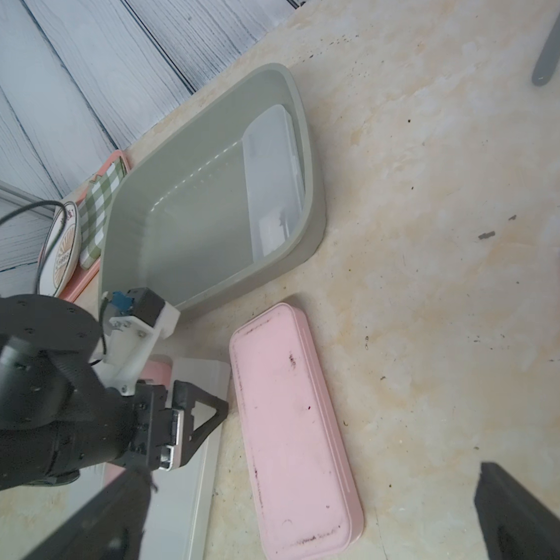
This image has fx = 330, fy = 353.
To line the gripper up with the dark teal handle in its own frame, it must move 5.0 inches up.
The gap from the gripper tips to the pale pink pencil case at column 309, row 511 is around 8.2 inches.
With respect to the fingers, the dark teal handle is located on the right.
Ignoring sideways offset, the dark teal handle is ahead of the fingertips along the approach axis by 11.1 inches.
